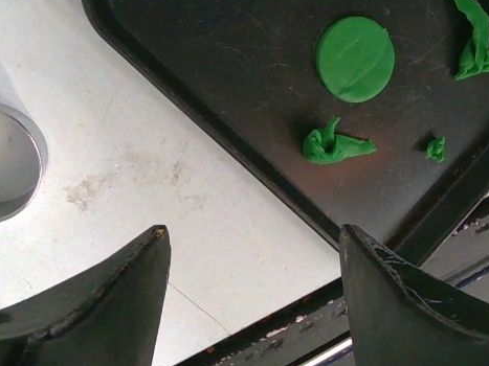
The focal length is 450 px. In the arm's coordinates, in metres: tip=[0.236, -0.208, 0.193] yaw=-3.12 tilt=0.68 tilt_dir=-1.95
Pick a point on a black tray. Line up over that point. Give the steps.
Black tray: pixel (213, 0)
Going straight down, the gripper lands at: (178, 138)
Offset right in the picture ≈ 0.027 m
Offset up in the picture ≈ 0.093 m
Picture right, in the arm's axes = (cos(yaw), sin(yaw)) = (cos(-3.12), sin(-3.12)) = (-1.000, -0.022)
Picture up, in the arm's axes = (-sin(yaw), cos(yaw)) = (0.022, -1.000)
Move = offset right · picture right + offset up · picture up = 0.027 · (-1.000, -0.022) + 0.093 · (0.022, -1.000) = (-0.025, -0.094) m
New position = tip + move = (0.236, -0.208) + (-0.025, -0.094) = (0.211, -0.302) m
Distance to move = √((-0.025)² + (-0.094)²) = 0.097 m
Lined up before moving (within 0.02 m)? 0.097 ≥ 0.02, so no
